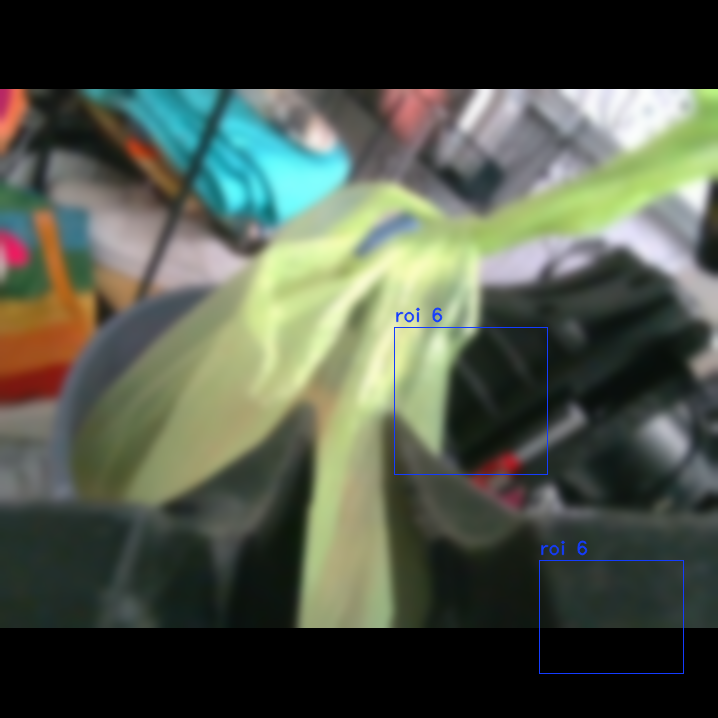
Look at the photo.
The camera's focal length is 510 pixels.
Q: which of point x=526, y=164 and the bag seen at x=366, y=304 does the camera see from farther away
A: point x=526, y=164
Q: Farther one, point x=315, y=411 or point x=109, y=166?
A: point x=109, y=166
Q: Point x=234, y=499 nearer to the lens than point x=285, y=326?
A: yep
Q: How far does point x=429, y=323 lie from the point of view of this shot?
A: ~156 mm
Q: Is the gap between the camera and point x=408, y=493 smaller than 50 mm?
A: nope
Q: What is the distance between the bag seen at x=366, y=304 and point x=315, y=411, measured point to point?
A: ~37 mm
